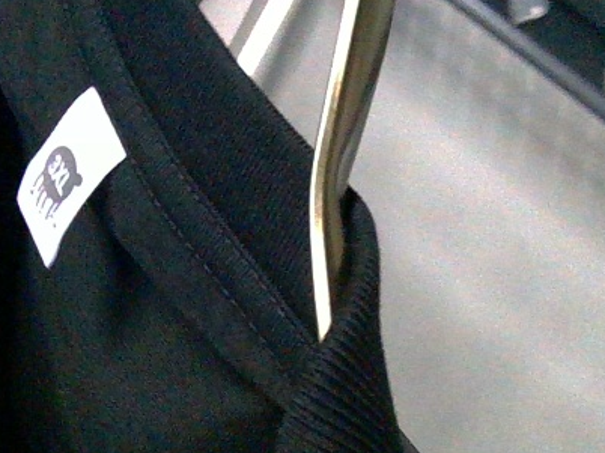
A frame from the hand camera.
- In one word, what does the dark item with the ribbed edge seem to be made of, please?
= Fabric
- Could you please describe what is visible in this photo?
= A dark garment with a stitched edge and ribbed trim fills the left side and lower middle of the view, with a small white tag printed with 3XL attached to it. A shiny, gold-toned metal piece reaches down from the top and touches the ribbed trim. The background is a blurry pale grey surface, with a darker edge at the upper right.
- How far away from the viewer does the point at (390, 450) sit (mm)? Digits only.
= 68
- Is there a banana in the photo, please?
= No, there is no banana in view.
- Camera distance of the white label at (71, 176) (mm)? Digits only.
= 112
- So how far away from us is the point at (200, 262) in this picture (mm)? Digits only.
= 85
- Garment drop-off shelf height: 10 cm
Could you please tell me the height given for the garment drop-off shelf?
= The garment drop-off shelf height is given as 10 cm.
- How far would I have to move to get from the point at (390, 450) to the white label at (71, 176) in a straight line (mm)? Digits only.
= 78
